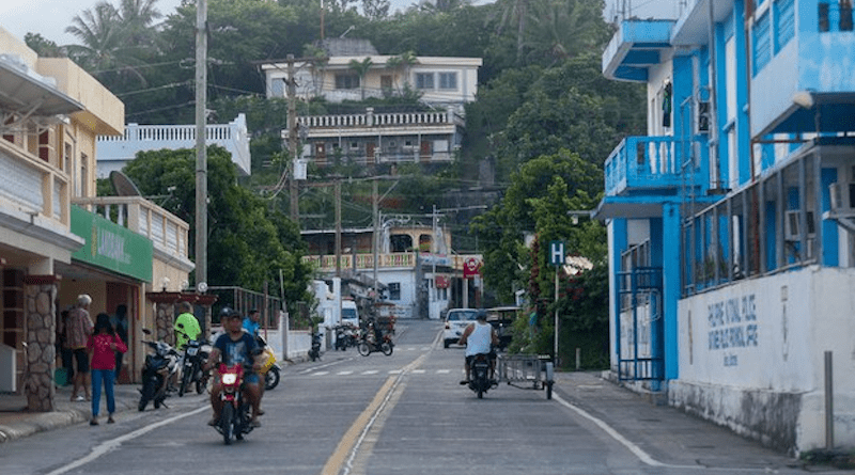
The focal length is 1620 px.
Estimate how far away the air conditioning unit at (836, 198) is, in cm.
2231.2
